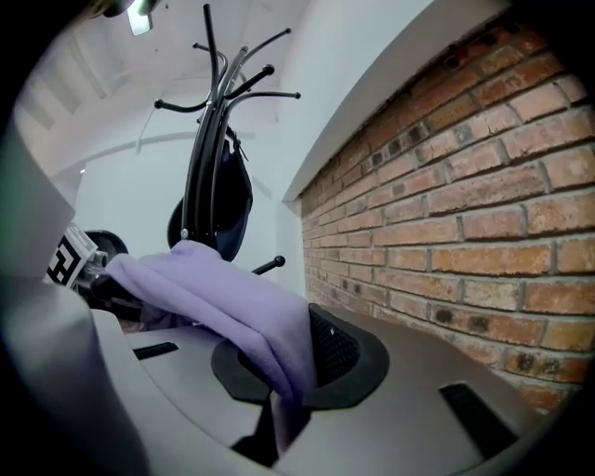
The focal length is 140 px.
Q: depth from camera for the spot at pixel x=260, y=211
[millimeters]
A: 1087 mm
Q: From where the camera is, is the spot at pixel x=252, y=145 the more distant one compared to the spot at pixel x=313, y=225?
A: yes
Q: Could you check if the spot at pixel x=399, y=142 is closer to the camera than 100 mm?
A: no
